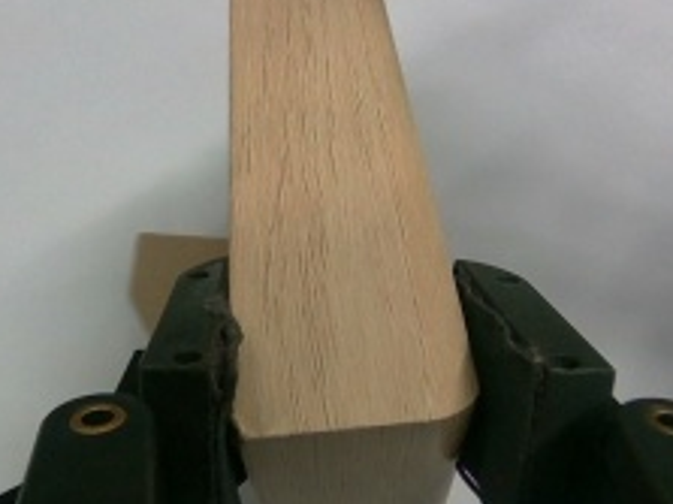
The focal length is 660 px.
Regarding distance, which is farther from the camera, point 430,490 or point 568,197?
point 568,197

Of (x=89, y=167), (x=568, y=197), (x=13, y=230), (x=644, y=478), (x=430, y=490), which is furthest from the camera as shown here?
(x=568, y=197)

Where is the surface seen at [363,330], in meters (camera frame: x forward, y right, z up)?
(0.083, 0.003, -0.010)

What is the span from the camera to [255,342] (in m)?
0.082

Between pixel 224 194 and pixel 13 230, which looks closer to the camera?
pixel 13 230

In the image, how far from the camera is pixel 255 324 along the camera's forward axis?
0.273 ft

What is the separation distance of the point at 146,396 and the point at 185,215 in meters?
0.180

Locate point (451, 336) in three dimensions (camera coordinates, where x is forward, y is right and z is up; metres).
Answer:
(0.084, 0.014, -0.011)

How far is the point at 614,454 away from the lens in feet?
0.230

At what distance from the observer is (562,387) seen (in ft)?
0.240

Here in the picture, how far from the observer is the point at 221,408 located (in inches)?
2.96

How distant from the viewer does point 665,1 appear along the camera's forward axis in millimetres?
406

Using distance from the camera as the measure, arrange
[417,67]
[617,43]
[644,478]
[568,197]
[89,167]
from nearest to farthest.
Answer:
[644,478] → [89,167] → [568,197] → [417,67] → [617,43]

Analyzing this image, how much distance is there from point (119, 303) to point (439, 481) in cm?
15.4

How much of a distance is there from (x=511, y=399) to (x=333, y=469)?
0.024 metres

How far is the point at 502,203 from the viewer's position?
276 mm

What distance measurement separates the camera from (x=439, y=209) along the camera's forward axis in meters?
0.268

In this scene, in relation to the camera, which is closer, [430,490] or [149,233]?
[430,490]

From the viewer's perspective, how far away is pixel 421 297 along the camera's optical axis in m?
0.085

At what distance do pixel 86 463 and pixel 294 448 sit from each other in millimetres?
26

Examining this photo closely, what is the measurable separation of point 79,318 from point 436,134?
0.564 feet

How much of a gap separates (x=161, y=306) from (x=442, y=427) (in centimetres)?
15.6

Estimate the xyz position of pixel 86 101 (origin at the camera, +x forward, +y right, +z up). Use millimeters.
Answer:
(277, -108, 65)
